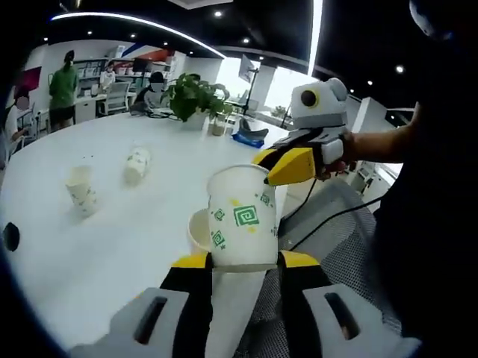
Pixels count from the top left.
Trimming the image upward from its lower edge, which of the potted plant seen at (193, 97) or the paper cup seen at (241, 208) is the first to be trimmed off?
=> the paper cup
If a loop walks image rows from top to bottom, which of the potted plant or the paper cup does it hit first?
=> the potted plant
